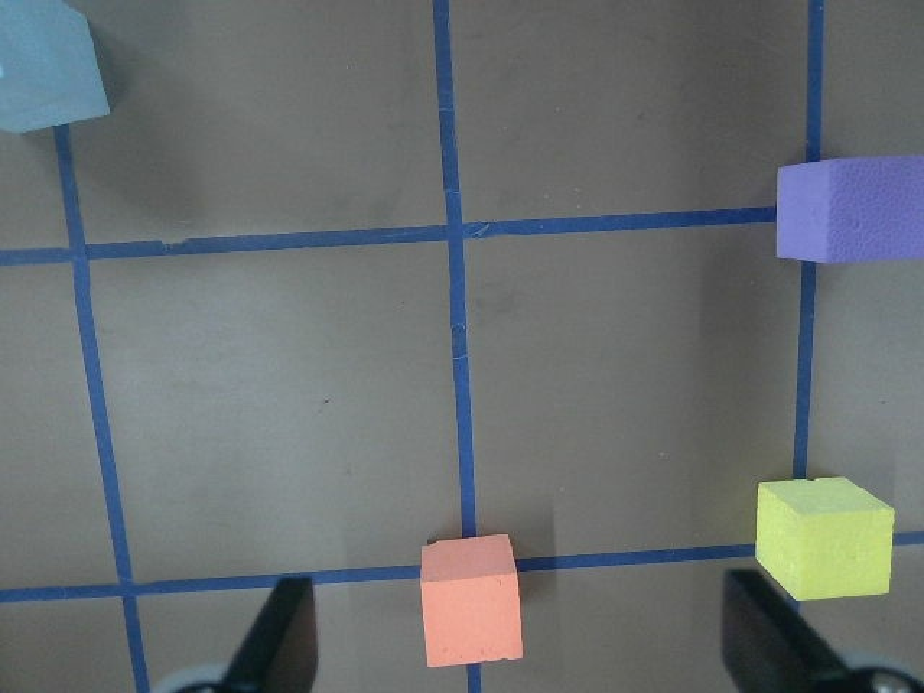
Input: my fingertips and the block at pixel (823, 547), less than 800 mm apart? (yes/no)
Output: yes
